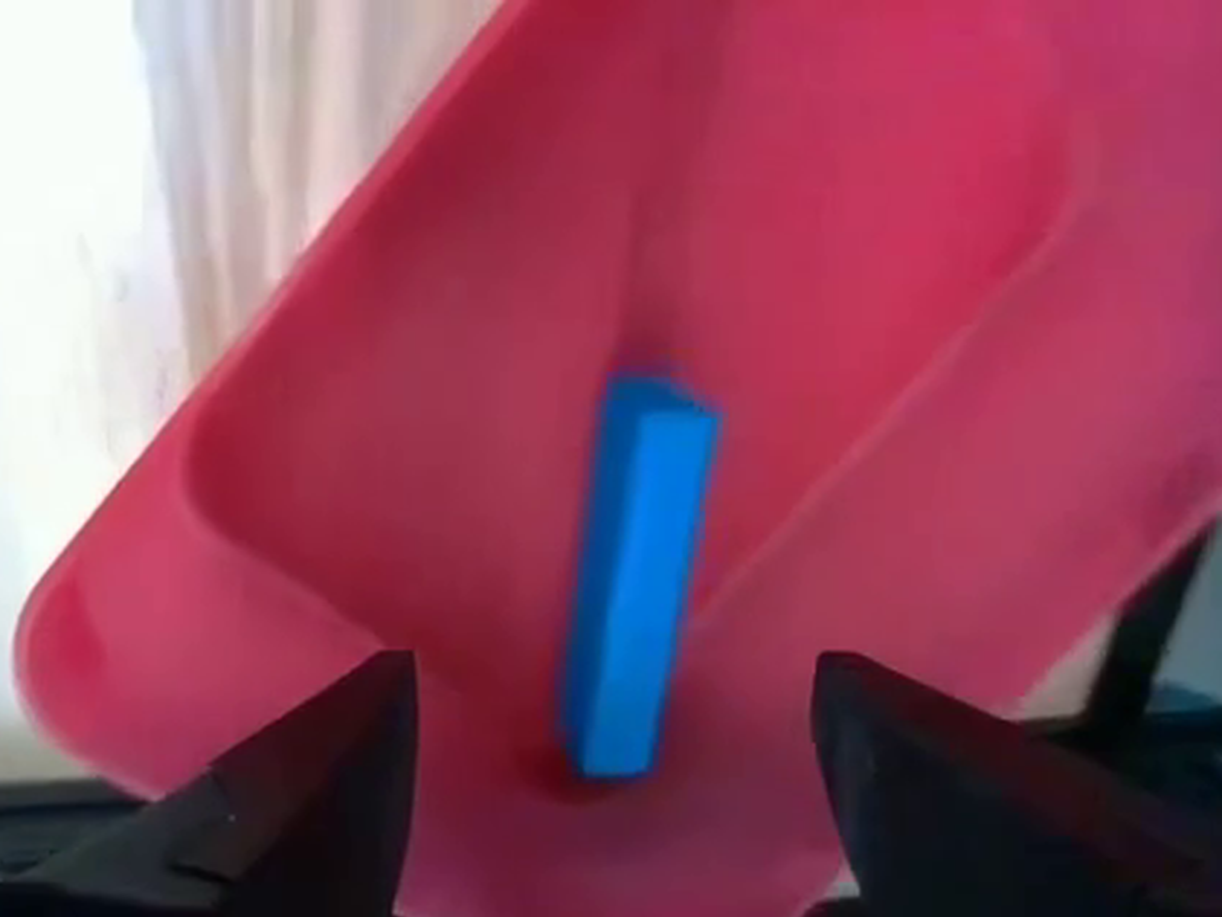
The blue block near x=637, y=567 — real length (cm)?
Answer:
7.9 cm.
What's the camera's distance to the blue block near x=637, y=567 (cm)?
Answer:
17.0 cm.
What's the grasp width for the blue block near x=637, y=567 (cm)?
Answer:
2.1 cm.
